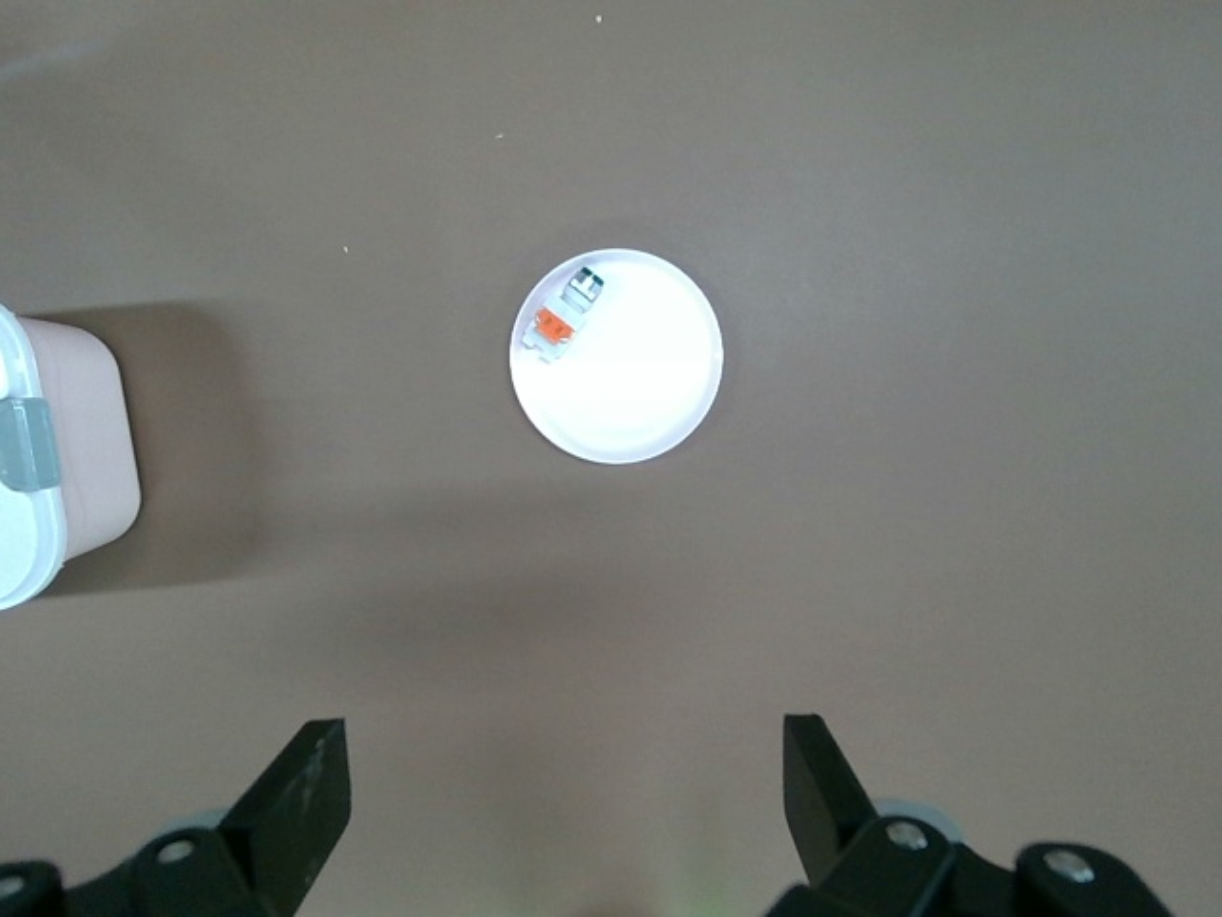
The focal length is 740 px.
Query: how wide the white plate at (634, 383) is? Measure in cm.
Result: Approx. 18.6 cm
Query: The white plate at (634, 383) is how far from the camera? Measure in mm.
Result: Approx. 657 mm
